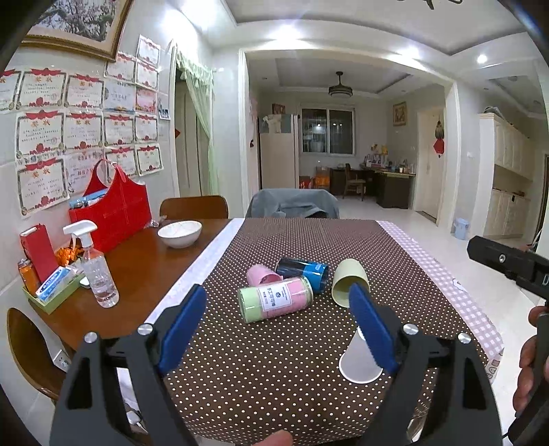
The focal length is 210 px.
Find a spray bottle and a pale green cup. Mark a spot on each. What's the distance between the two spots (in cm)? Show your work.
Spray bottle: pixel (107, 299), depth: about 36.9 cm
Pale green cup: pixel (349, 271), depth: about 39.5 cm
Offset in the image plane: about 55.9 cm
Depth offset = 39.5 - 36.9 = 2.6 cm
Distance = sqrt(offset in the image plane^2 + depth offset^2) = sqrt(55.9^2 + 2.6^2) = 56.0 cm
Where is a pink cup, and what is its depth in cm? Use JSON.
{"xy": [258, 274], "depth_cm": 43.7}
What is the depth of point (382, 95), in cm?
374.1
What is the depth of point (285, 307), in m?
0.364
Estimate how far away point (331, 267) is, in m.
0.553
